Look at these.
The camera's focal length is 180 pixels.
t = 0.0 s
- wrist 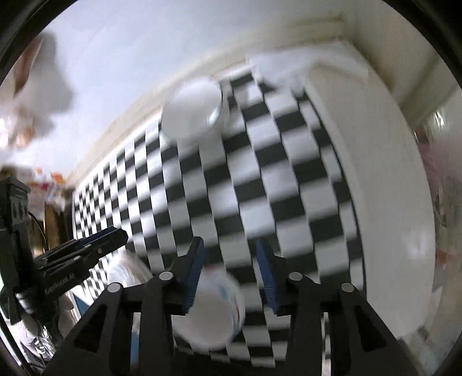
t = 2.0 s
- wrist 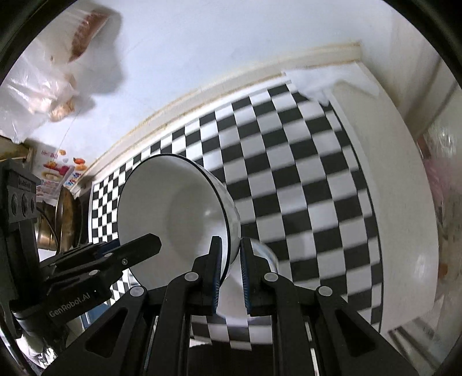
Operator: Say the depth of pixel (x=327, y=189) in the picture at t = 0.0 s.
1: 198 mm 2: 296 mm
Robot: 1
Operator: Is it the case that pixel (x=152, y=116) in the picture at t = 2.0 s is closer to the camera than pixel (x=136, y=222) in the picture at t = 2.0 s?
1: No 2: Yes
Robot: 1
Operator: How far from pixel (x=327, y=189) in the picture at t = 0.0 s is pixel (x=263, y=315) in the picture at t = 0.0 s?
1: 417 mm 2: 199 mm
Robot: 2
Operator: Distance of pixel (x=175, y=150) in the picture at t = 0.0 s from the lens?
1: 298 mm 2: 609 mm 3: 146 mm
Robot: 1
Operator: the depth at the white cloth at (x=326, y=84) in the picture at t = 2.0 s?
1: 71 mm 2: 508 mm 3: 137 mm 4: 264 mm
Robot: 4
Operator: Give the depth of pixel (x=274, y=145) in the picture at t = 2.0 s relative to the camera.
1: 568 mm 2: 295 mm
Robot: 2
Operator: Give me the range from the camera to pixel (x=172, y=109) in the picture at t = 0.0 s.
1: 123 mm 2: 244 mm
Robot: 2
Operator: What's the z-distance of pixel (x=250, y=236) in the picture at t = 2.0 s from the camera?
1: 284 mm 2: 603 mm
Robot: 1
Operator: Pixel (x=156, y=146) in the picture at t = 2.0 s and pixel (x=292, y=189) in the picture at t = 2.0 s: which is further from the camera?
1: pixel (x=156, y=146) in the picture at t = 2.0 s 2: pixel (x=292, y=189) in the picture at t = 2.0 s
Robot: 1
